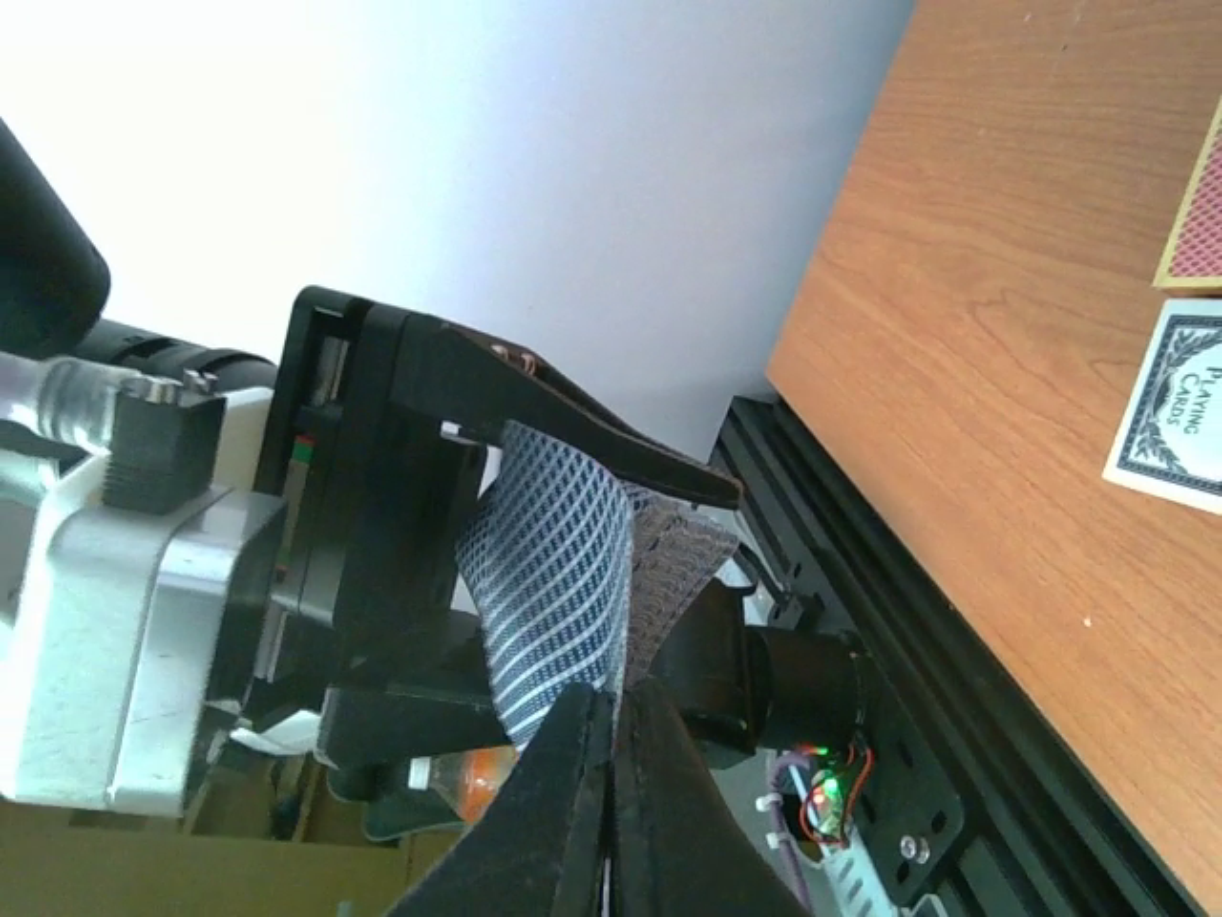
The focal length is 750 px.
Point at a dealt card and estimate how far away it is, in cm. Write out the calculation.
Position in the image: (1165, 457)
Edge pixels: (1162, 314), (1162, 495)
Apparent size = 495 - 314 = 181 px
Real size ≈ 6.2 cm
Distance = focal length × real size / apparent size = 750 × 6.2 / 181 = 25.7 cm
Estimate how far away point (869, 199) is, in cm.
48.6
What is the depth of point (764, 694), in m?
0.369
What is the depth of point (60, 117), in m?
0.487
